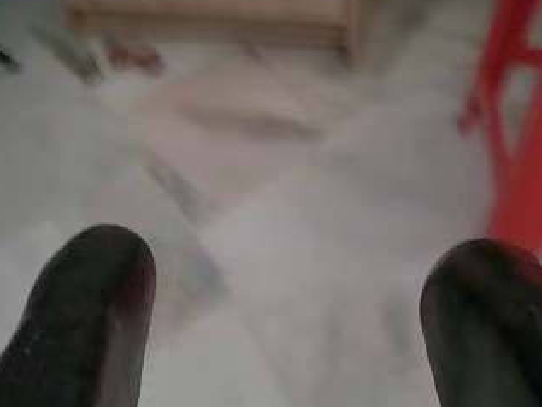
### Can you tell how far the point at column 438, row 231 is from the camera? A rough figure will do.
40 inches or so.

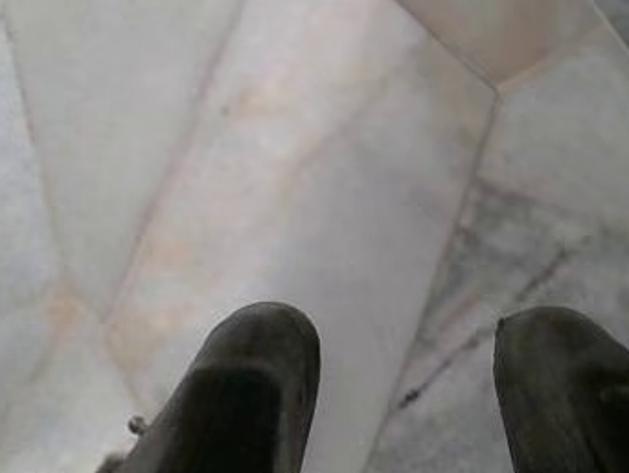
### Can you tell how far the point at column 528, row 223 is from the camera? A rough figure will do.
26 inches or so.

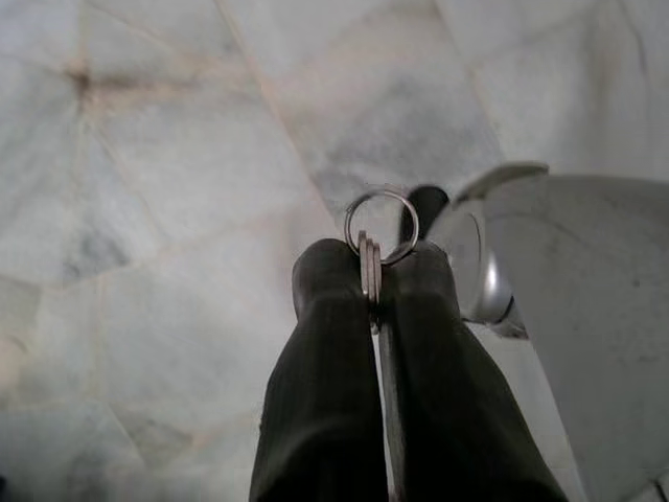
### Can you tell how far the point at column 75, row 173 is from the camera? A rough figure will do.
26 inches or so.

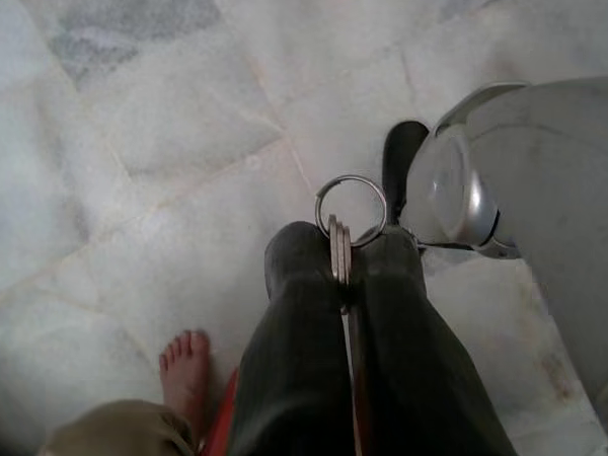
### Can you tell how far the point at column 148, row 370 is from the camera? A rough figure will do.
28 inches or so.

